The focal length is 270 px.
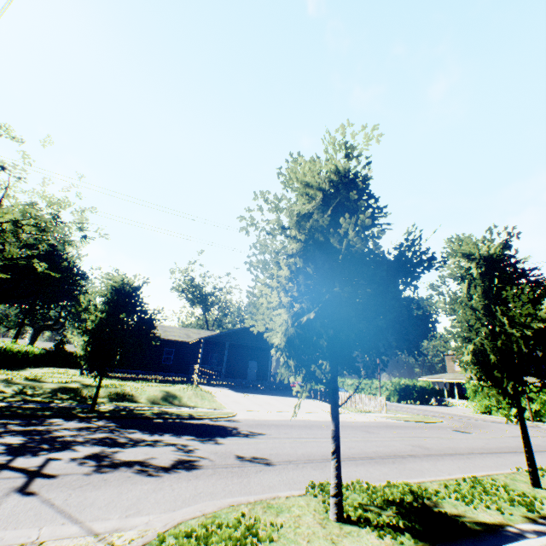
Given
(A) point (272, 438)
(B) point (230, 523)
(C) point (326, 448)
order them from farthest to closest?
(A) point (272, 438) > (C) point (326, 448) > (B) point (230, 523)

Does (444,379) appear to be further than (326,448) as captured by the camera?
Yes

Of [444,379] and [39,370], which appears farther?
[444,379]

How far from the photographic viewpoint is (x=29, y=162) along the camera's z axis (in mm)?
15500

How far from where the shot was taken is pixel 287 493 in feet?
16.7

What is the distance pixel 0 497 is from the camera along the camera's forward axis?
4.26 meters

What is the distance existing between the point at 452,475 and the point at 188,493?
7059mm

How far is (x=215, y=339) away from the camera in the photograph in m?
27.6

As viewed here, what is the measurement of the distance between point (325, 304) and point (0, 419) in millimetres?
12364

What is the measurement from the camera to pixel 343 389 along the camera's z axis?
3247 cm

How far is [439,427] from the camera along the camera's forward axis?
16.5 m

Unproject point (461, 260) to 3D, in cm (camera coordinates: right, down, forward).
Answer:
(611, -40, 882)

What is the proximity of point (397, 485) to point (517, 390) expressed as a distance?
14.6ft

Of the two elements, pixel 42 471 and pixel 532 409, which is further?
pixel 532 409

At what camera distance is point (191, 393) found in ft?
63.6

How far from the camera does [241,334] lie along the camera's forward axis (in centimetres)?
2897

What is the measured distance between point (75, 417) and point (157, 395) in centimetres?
740

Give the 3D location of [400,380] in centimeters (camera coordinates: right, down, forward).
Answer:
(1929, 1619, 4128)

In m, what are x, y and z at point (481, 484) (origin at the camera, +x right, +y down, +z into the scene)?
(4.86, 4.92, 6.36)

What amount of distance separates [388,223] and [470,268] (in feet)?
18.3

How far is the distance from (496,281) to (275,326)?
23.8 feet

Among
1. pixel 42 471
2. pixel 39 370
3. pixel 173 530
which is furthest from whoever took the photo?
pixel 39 370

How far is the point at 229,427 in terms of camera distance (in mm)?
11289
